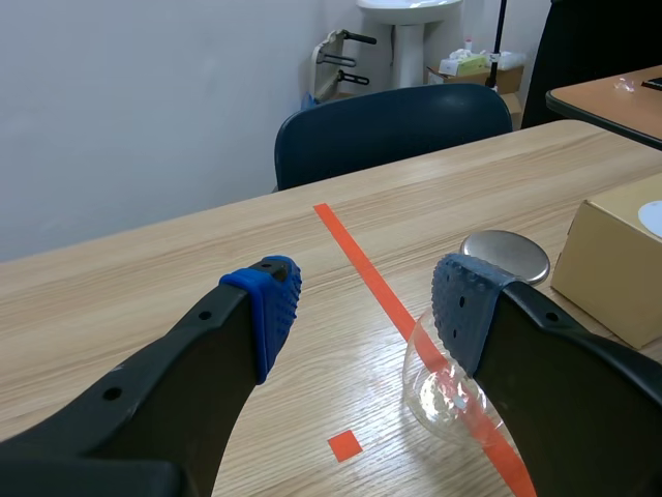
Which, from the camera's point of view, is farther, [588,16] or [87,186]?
[87,186]

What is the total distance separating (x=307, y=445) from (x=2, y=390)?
282 millimetres

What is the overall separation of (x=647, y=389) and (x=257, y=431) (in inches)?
11.68

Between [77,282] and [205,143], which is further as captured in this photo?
[205,143]

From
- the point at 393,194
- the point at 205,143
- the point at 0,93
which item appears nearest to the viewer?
the point at 393,194

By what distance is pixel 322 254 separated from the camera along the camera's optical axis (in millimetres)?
478

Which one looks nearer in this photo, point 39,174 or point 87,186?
point 39,174

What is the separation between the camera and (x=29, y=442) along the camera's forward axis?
0.207ft

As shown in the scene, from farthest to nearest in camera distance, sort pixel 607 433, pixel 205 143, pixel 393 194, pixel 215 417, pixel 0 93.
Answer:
pixel 205 143 → pixel 0 93 → pixel 393 194 → pixel 215 417 → pixel 607 433

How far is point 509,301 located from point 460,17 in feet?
8.650

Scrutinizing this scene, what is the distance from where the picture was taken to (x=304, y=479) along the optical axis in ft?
0.940

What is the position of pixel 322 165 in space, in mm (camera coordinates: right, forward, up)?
(-19, 625, 141)

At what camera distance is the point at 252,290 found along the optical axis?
0.113m

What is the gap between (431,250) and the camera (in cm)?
47.0

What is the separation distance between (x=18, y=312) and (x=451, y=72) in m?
2.162

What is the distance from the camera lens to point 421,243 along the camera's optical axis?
0.480m

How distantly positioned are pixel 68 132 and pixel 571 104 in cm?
132.4

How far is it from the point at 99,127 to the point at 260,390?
123.6cm

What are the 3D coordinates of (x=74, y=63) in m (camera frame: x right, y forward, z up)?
(-0.732, 1.133, 0.545)

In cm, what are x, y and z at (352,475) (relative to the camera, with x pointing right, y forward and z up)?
(1.3, 28.6, -15.5)

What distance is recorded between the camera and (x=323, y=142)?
0.629 meters

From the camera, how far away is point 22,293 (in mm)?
459

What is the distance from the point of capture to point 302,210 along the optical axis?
551 millimetres
